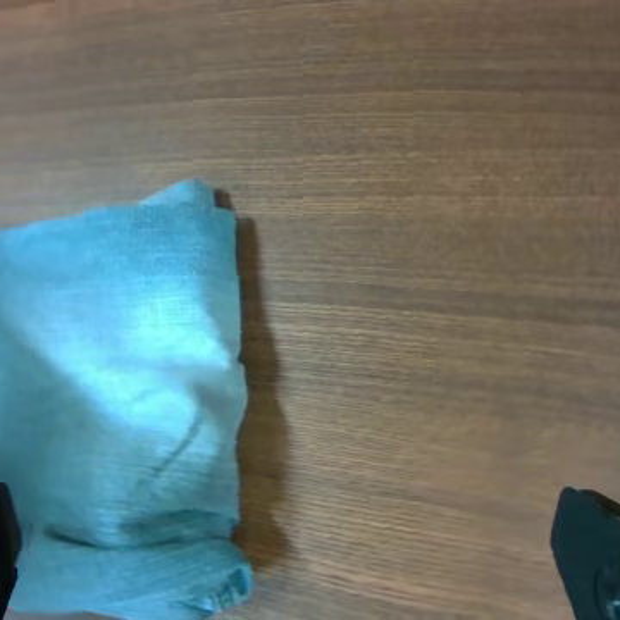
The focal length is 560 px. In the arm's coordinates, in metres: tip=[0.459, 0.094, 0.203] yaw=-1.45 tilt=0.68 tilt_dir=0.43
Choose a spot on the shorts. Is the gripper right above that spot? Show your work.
Shorts: at (64, 379)
Going straight down, the gripper lands at: (395, 454)
Error right in the image: about -0.186 m
Error up in the image: about 0.041 m
Image right, in the arm's axes = (cos(yaw), sin(yaw)) = (cos(-1.45), sin(-1.45)) = (0.121, -0.993)
Image up, in the arm's axes = (-sin(yaw), cos(yaw)) = (0.993, 0.121)
Move = error right * image right + error up * image up = -0.186 * (0.121, -0.993) + 0.041 * (0.993, 0.121) = (0.018, 0.190) m
Target = tip + move = (0.459, 0.094) + (0.018, 0.190) = (0.477, 0.284) m
Length of the move = sqrt(0.018^2 + 0.190^2) = 0.191 m
Lined up (within 0.02 m)? 0.191 >= 0.02, so no
